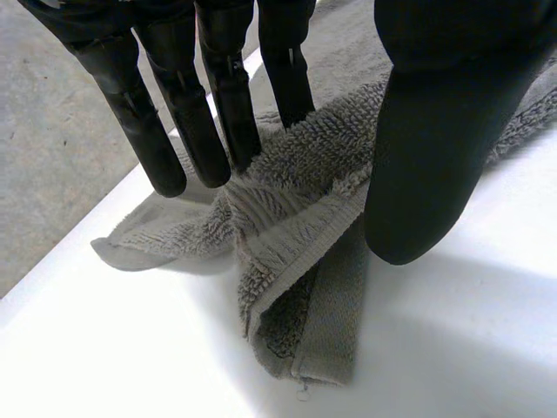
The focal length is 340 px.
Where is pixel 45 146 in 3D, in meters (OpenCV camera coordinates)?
(-0.359, -0.100, 0.521)

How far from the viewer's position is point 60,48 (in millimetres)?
517

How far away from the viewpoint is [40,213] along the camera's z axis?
528 millimetres

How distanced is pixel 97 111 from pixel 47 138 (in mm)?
87

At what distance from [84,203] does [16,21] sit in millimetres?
274

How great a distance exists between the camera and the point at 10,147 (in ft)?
1.63

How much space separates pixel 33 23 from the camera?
0.49m

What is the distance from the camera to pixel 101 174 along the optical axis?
571 millimetres

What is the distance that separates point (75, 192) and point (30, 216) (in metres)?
0.07

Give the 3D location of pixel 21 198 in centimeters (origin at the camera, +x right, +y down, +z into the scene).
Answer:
(-38.9, -2.1, 51.1)

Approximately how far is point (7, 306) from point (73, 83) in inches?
13.47

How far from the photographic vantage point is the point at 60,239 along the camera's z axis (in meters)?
0.55

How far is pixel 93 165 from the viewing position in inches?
22.16

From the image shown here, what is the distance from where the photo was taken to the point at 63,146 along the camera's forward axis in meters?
0.54

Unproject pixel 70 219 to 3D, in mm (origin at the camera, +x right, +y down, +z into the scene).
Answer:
(-340, 13, 553)

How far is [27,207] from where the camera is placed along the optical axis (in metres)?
0.52

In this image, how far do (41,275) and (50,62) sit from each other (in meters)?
0.32

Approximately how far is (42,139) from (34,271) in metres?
0.20
